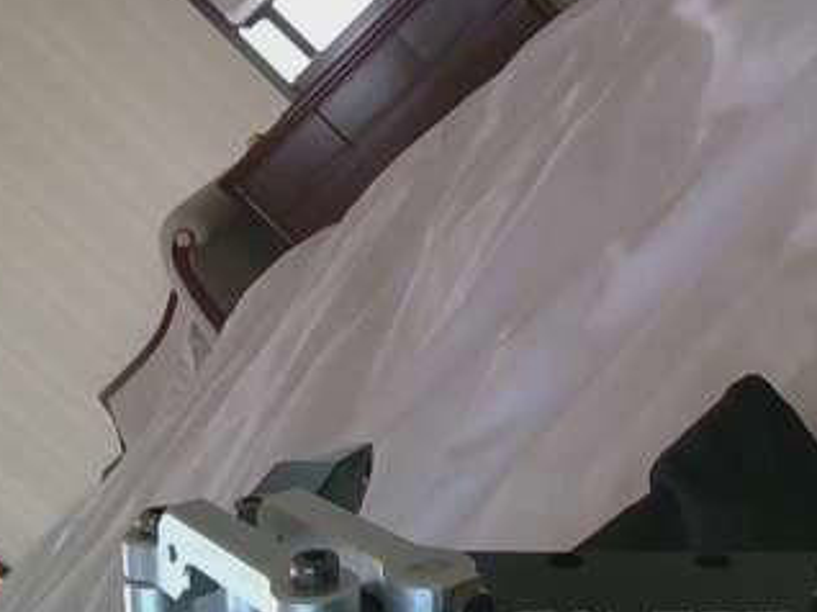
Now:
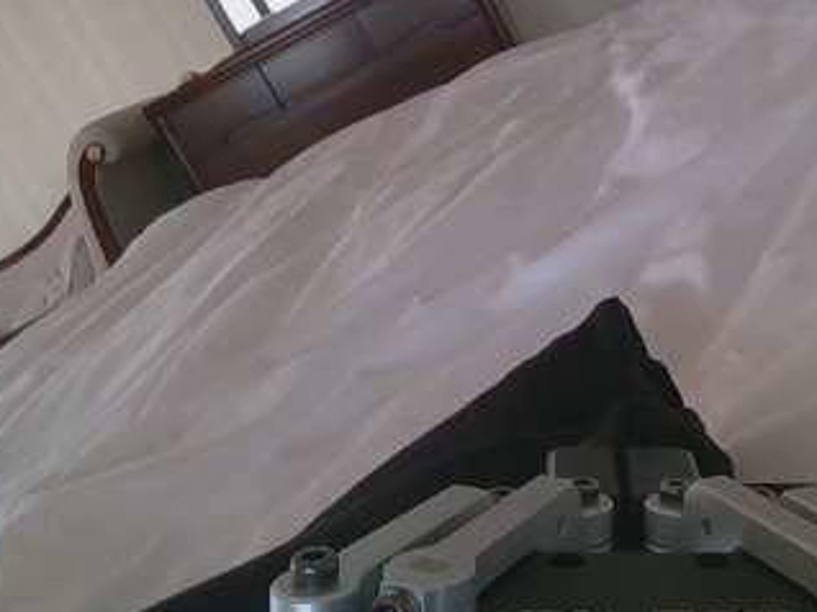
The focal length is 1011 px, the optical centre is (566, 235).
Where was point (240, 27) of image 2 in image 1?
[291, 78]
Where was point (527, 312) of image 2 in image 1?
[651, 321]
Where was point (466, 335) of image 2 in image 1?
[577, 371]
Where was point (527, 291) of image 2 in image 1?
[643, 291]
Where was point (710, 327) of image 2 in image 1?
out of view
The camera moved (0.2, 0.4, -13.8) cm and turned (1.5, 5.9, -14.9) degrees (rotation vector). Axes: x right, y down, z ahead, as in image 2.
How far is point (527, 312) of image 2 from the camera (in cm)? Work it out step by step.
Match in image 1: (651, 321)
Lens distortion: small
With the camera's turn undone = (651, 321) rotated by (-1.5, -5.9, 14.9) degrees = (520, 353)
Disparity in y = 353 - 312 = 41 px
Pixels from centre = 353 - 235 = 118 px
Depth = (focal length * move down - pixels from centre * move ahead) / disparity = (1011 * 0.4 - 118 * (-13.8)) / 41 = (404.4 - (-1628.4)) / 41 = 2032.8 / 41 = 49.6 cm
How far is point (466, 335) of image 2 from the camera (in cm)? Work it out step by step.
Match in image 1: (577, 371)
Lens distortion: small
With the camera's turn undone = (577, 371) rotated by (-1.5, -5.9, 14.9) degrees = (434, 383)
Disparity in y = 383 - 335 = 48 px
Pixels from centre = 383 - 235 = 148 px
Depth = (focal length * move down - pixels from centre * move ahead) / disparity = (1011 * 0.4 - 148 * (-13.8)) / 48 = (404.4 - (-2042.4)) / 48 = 2446.8 / 48 = 51.0 cm
